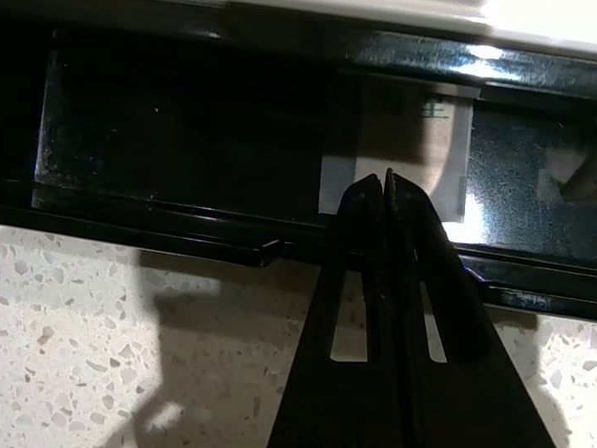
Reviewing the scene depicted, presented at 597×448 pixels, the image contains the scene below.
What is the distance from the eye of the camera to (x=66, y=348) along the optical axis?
17.5 centimetres

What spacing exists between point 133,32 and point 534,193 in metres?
0.112

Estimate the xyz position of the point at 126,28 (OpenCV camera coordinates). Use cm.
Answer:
(-3.0, -3.5, 9.9)

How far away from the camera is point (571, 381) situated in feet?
0.504

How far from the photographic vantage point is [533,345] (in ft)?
0.506

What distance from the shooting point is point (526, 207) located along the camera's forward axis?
150 millimetres

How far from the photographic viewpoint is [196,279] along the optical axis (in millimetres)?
168

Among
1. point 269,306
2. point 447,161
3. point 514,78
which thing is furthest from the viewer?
point 269,306

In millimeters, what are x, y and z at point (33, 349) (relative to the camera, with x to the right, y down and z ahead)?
(-83, 40, 176)

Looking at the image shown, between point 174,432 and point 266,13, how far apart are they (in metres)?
0.131

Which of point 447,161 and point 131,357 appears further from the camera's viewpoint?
point 131,357

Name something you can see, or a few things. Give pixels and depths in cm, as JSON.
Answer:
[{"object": "pulled-out drawer", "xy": [180, 132], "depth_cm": 16.1}]

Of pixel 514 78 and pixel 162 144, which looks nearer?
pixel 514 78

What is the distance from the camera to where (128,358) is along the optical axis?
0.565 ft

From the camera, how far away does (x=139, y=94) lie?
162mm

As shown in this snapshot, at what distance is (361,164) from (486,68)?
63mm

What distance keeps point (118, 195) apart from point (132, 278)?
1.03 inches

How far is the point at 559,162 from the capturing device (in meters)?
0.147
